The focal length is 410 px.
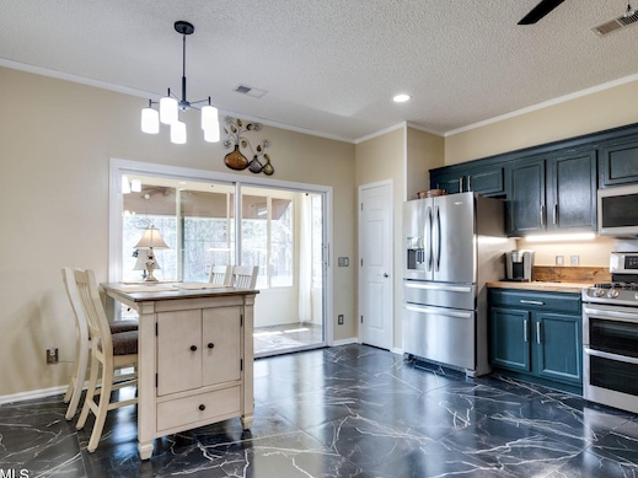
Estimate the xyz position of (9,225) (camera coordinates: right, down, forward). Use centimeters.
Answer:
(-246, -11, 333)

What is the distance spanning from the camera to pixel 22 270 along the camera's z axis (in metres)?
3.37

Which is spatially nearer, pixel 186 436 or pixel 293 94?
pixel 186 436

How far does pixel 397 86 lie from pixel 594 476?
3185 millimetres

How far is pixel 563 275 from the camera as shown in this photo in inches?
156

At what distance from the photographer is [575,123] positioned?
389 centimetres

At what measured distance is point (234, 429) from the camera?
2779 mm

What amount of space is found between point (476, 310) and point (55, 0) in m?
4.00

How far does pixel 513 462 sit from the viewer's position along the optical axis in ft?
7.52

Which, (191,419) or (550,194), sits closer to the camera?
(191,419)

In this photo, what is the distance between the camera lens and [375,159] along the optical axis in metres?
5.23

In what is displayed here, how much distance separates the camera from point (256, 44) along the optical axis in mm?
3053

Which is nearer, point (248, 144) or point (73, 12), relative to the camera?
point (73, 12)

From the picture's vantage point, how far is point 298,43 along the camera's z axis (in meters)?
3.03

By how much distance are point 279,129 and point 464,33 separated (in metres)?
2.50

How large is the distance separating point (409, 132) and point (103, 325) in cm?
375

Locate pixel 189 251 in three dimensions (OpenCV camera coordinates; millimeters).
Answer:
(-1332, 127, 4297)

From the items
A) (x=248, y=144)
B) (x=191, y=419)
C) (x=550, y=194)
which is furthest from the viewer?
(x=248, y=144)

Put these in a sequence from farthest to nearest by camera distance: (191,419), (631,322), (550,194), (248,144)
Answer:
(248,144)
(550,194)
(631,322)
(191,419)

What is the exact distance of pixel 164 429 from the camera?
7.94 feet

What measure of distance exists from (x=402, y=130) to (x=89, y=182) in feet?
10.9

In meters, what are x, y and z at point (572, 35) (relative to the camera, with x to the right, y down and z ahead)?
(1.77, -1.42, 2.85)

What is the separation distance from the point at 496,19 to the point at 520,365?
2851 mm
